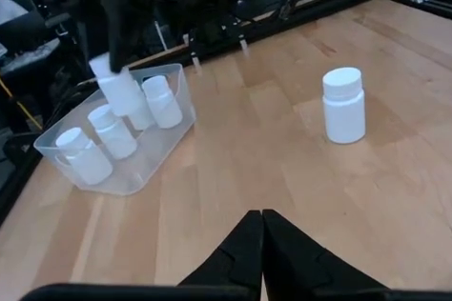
Based on the photo, the length of the white pill bottle near (341, 80) is estimated at 77 mm.
To fit around the white pill bottle near (341, 80), the fingers should spread 38 mm.
Out of the cap near (72, 140) and the white pill bottle near (341, 80), the one further from the camera is the cap.
